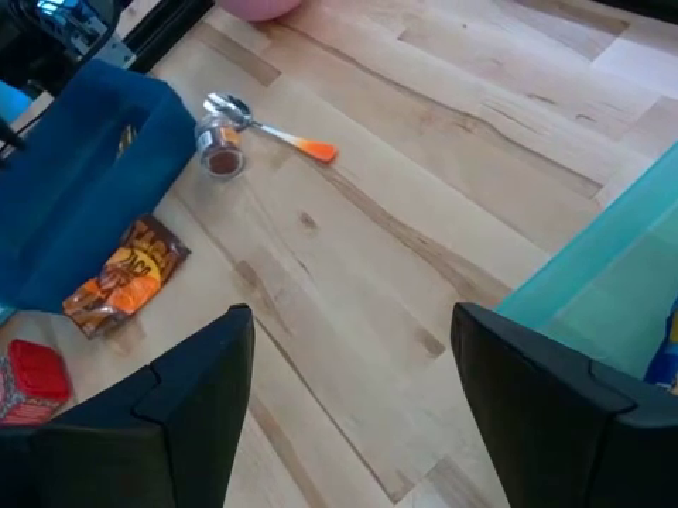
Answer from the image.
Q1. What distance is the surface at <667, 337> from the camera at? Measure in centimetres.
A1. Roughly 23.1 cm.

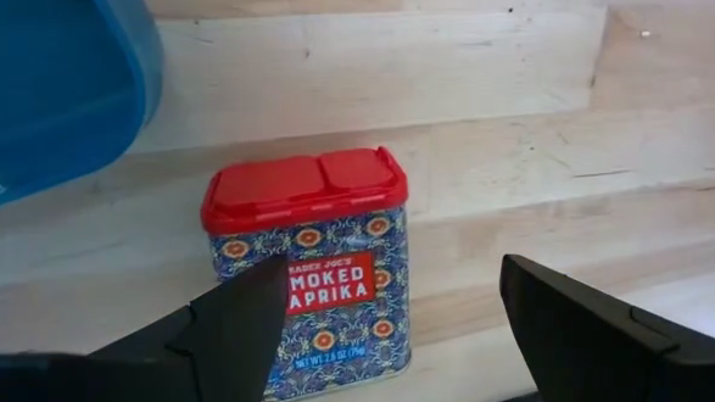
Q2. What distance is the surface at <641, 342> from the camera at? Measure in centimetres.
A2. Roughly 6.1 cm.

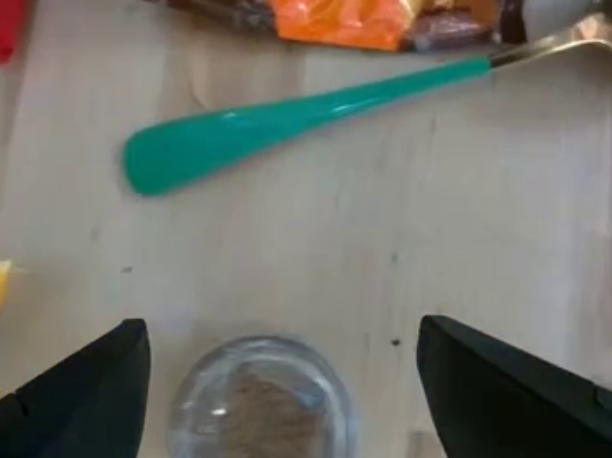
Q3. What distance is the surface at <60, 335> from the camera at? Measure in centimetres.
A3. Roughly 15.9 cm.

